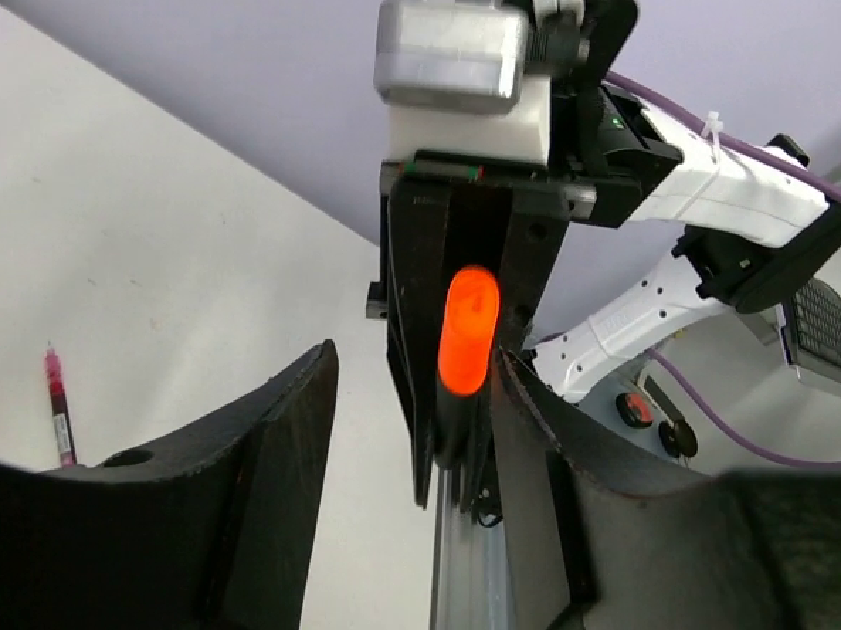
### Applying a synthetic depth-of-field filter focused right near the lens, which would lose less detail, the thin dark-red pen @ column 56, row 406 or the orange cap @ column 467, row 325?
the orange cap

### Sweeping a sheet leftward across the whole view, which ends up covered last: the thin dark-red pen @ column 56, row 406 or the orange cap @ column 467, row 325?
the thin dark-red pen

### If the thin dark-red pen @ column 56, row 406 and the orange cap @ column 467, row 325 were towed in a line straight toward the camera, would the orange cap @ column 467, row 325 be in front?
yes

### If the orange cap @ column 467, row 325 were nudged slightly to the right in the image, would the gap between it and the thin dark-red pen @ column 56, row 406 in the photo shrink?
no

